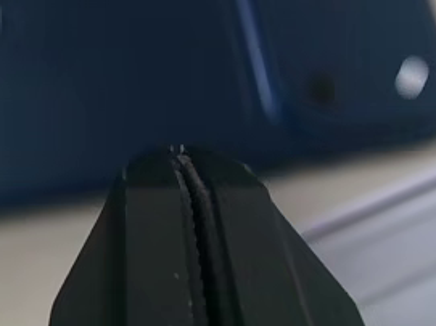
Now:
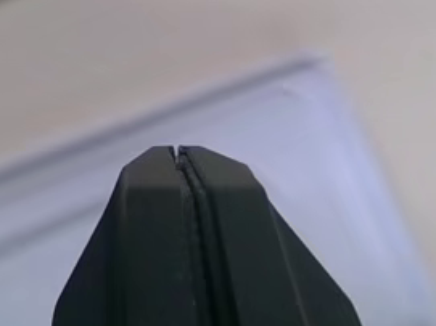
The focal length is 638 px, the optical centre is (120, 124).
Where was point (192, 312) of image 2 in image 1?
on the gripper
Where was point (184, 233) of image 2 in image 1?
on the gripper
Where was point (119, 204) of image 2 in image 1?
on the gripper
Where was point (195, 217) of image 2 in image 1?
on the gripper
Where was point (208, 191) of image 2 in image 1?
on the gripper
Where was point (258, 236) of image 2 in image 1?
on the gripper
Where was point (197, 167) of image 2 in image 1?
on the gripper
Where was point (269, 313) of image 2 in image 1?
on the gripper
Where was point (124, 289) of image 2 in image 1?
on the gripper
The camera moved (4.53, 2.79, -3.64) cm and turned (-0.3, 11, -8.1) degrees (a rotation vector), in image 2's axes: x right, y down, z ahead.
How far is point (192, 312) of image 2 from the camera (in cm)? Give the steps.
Match in image 1: it moves with the camera, so can't triangulate
Depth ≈ 6.1 cm
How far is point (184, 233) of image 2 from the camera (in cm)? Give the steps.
Match in image 1: it moves with the camera, so can't triangulate
Depth ≈ 7.1 cm
